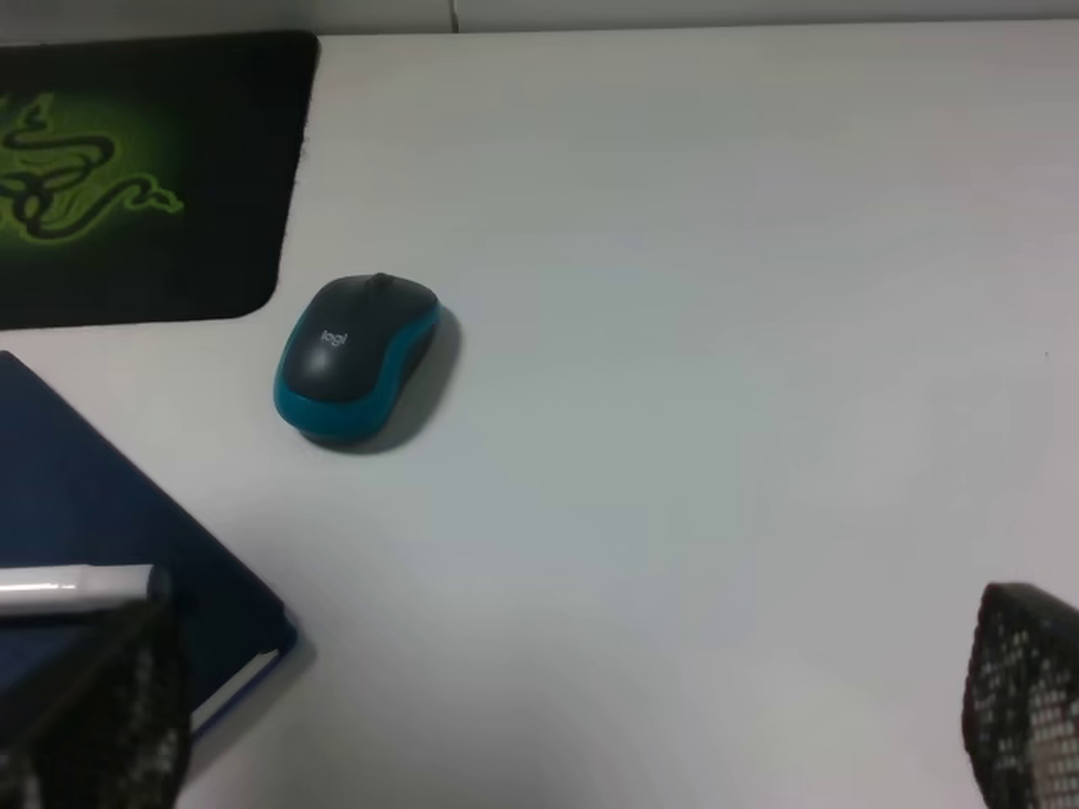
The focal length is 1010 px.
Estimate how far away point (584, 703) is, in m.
0.371
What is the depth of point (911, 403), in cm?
43.9
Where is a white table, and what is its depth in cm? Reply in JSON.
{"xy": [759, 337], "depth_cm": 46.6}
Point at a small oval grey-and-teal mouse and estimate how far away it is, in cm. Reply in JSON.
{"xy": [358, 359], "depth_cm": 43.0}
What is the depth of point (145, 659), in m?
0.107
